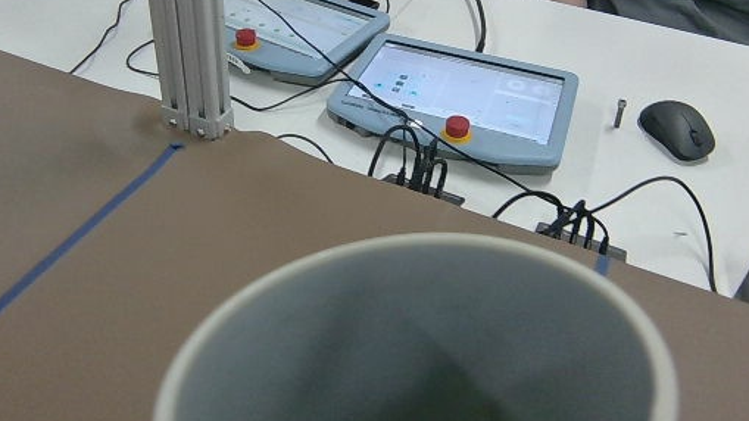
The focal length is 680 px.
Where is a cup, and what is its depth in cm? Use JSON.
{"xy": [409, 354], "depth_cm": 18.1}
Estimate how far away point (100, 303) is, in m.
0.51
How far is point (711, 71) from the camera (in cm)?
103.9
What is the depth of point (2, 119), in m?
0.69
